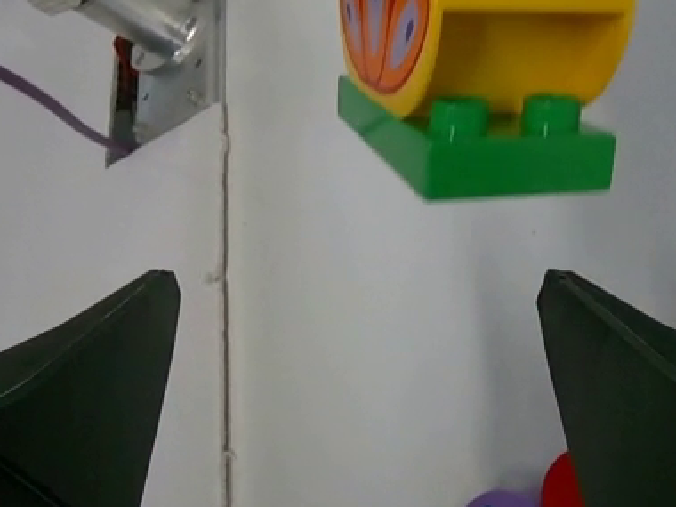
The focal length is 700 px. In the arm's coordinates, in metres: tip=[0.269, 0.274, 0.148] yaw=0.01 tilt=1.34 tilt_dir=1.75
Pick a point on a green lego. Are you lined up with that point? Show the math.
Green lego: at (461, 155)
Spot straight below the gripper: (611, 386)
Offset right in the picture ≈ 0.044 m (measured parallel to the ground, though from here the point appears left of the landing spot)
Offset up in the picture ≈ 0.005 m
Picture right, in the arm's axes = (cos(yaw), sin(yaw)) = (cos(0.01), sin(0.01)) = (1.000, 0.010)
Picture up, in the arm's axes = (-sin(yaw), cos(yaw)) = (-0.010, 1.000)
Move = offset right × picture right + offset up × picture up = 0.044 × (1.000, 0.010) + 0.005 × (-0.010, 1.000) = (0.044, 0.005) m
Goal = tip + move = (0.269, 0.274) + (0.044, 0.005) = (0.313, 0.279) m
Length of the move = √(0.044² + 0.005²) = 0.044 m
Lined up (within 0.02 m)? 0.044 ≥ 0.02, so no
